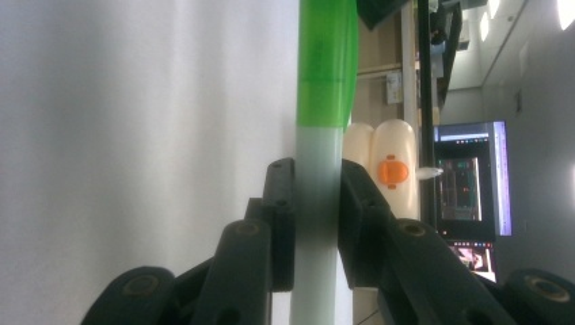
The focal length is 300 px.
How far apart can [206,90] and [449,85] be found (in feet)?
16.204

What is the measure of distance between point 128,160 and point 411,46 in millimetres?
1781

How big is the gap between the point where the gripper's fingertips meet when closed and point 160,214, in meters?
0.070

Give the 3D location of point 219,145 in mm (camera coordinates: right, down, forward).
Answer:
(-39, -10, 170)

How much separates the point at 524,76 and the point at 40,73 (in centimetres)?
468.7

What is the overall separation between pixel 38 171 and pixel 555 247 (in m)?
4.201

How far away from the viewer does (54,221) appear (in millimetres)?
93

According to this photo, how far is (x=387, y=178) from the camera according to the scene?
0.733 ft

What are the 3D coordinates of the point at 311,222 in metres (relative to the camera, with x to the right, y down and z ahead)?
(0.007, 0.017, 0.085)

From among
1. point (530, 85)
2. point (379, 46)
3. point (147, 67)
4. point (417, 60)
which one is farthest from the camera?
point (530, 85)

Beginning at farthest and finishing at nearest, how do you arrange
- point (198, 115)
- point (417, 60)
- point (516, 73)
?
1. point (516, 73)
2. point (417, 60)
3. point (198, 115)

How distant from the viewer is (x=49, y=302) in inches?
3.59

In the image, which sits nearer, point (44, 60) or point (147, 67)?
point (44, 60)

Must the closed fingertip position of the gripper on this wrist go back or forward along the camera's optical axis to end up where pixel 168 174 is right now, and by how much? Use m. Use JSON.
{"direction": "forward", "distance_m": 0.023}

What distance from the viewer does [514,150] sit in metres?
3.665

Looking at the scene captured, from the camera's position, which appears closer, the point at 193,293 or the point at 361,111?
the point at 193,293

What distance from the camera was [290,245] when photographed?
7.4 centimetres

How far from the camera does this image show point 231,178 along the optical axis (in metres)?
0.180

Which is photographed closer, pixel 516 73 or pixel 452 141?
pixel 452 141

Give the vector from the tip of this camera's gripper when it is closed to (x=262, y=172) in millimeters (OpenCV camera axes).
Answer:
(-27, 1, 103)

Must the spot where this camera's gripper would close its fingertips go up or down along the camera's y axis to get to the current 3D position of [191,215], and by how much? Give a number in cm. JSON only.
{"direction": "down", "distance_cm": 2.0}

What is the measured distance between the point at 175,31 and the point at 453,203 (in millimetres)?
1818

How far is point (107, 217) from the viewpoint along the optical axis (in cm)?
10.9

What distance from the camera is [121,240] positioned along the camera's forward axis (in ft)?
0.372

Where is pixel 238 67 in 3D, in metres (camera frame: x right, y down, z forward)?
(-0.032, -0.062, 0.190)

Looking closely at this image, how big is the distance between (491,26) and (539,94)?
4.204 ft

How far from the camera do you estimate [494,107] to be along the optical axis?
4019 millimetres
